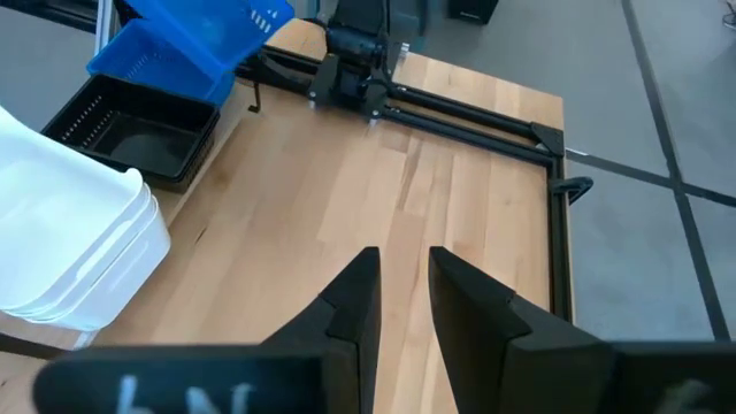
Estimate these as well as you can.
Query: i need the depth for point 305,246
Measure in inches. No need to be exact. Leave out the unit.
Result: 20
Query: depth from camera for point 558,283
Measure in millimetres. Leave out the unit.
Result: 515
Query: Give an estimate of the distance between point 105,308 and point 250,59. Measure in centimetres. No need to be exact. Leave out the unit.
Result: 42
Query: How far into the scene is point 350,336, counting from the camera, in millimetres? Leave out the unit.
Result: 60
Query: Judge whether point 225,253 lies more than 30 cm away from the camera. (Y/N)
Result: Y
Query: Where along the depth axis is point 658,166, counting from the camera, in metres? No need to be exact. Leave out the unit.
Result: 1.96
